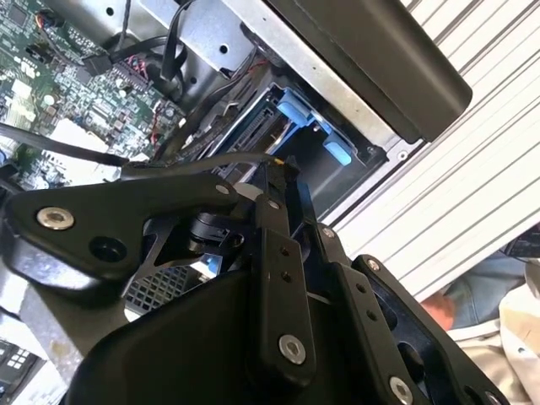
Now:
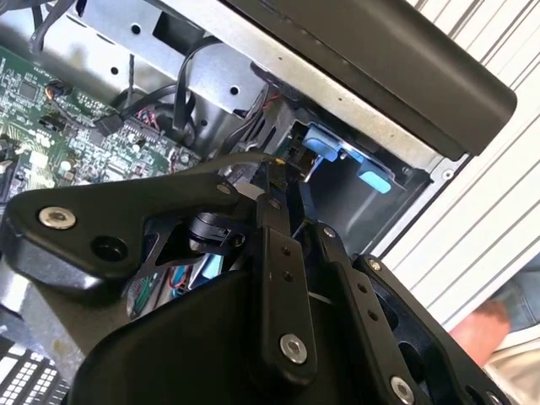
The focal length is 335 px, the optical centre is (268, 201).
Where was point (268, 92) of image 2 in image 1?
[255, 55]
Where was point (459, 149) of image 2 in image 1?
[415, 134]
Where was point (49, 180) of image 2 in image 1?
[30, 111]
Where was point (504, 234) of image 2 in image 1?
[460, 234]
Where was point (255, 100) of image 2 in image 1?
[242, 62]
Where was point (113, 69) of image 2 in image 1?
[108, 9]
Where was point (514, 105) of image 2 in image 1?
[468, 100]
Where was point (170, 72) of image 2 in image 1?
[164, 20]
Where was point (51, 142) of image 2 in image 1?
[37, 73]
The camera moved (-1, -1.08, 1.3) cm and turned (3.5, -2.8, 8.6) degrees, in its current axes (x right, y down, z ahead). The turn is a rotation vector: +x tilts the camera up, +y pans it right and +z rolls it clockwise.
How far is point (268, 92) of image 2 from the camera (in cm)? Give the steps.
In image 1: (255, 55)
Lens distortion: small
Without the rotation = (255, 55) rotated by (-3.5, 2.8, -8.6) degrees = (252, 81)
Shift in x = 252 - 268 = -16 px
Pixels from centre = 252 - 268 = -16 px
Depth = (focal length * move right - pixels from centre * move ahead) / shift = (335 * (-1) - (-16) * 1.3) / (-16) = (-335 - (-20.8)) / (-16) = -314.2 / (-16) = 19.6 cm
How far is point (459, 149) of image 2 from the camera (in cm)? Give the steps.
In image 1: (415, 134)
Lens distortion: small
Without the rotation = (415, 134) rotated by (-3.5, 2.8, -8.6) degrees = (423, 131)
Shift in x = 423 - 459 = -36 px
Pixels from centre = 423 - 268 = 155 px
Depth = (focal length * move right - pixels from centre * move ahead) / shift = (335 * (-1) - 155 * 1.3) / (-36) = (-335 - 201.5) / (-36) = -536.5 / (-36) = 14.9 cm
